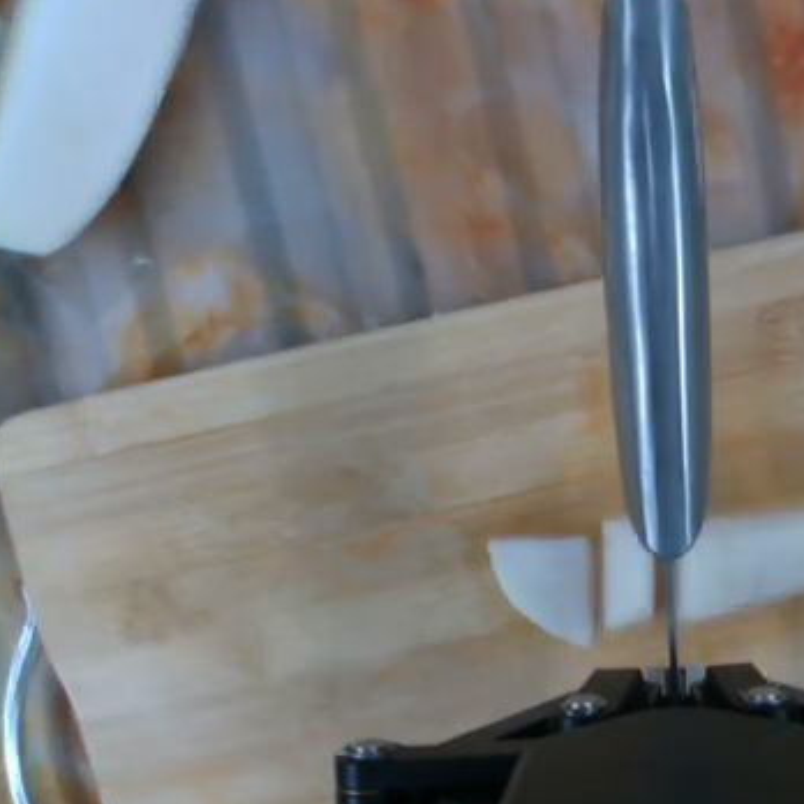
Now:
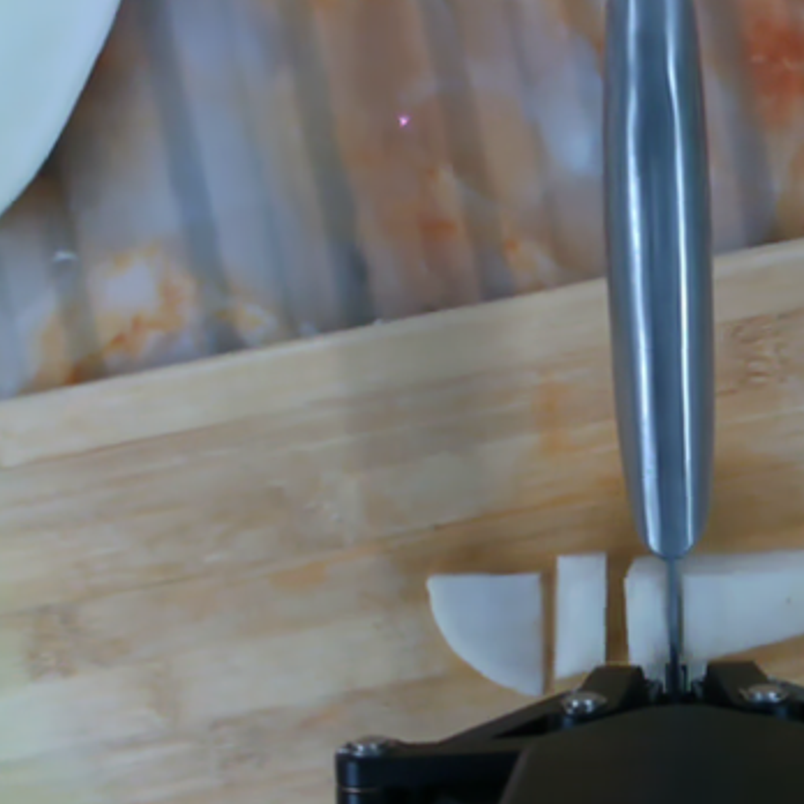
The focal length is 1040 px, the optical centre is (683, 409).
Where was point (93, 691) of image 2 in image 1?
[187, 655]
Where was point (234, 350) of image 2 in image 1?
[301, 344]
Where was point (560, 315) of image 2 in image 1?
[601, 303]
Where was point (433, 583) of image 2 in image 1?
[493, 546]
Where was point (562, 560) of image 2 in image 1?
[607, 524]
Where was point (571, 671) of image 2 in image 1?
[619, 624]
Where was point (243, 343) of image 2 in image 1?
[310, 336]
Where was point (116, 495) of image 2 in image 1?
[202, 478]
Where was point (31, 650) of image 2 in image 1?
[127, 620]
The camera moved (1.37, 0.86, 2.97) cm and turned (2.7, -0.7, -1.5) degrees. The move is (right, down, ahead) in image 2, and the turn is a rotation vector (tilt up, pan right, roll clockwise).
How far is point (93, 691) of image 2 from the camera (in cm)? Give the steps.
Same point in image 1: (187, 655)
Lens distortion: small
Corrected for the turn = (187, 655) rotated by (-2.7, 0.7, 1.5) degrees = (190, 693)
Disparity in x = 190 - 93 = 97 px
Pixels from centre = 190 - 683 = -493 px
Depth = (focal length · move right - pixels from centre · move ahead) / disparity = (1040 · 1.37 - (-493) · 2.97) / 97 = (1424.8 - (-1464.21)) / 97 = 2889.01 / 97 = 29.8 cm
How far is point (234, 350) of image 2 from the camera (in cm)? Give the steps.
Same point in image 1: (301, 344)
Lens distortion: small
Corrected for the turn = (301, 344) rotated by (-2.7, 0.7, 1.5) degrees = (317, 384)
Disparity in x = 317 - 234 = 83 px
Pixels from centre = 317 - 683 = -366 px
Depth = (focal length · move right - pixels from centre · move ahead) / disparity = (1040 · 1.37 - (-366) · 2.97) / 83 = (1424.8 - (-1087.02)) / 83 = 2511.82 / 83 = 30.3 cm
